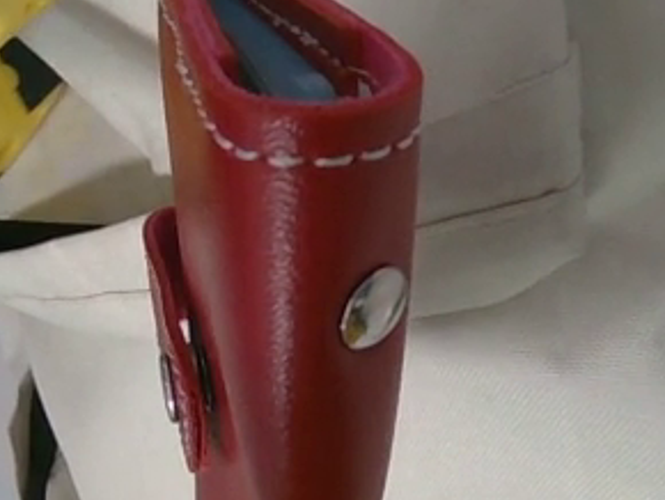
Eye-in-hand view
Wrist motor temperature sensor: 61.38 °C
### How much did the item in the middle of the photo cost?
I can't tell its price from the photo.

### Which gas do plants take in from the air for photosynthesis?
Carbon dioxide

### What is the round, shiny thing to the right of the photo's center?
A metal snap button

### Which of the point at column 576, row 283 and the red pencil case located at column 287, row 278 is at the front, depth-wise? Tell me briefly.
The red pencil case located at column 287, row 278 is closer to the camera.

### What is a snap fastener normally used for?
Holding a flap or strap closed

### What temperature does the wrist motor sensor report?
61.38 °C

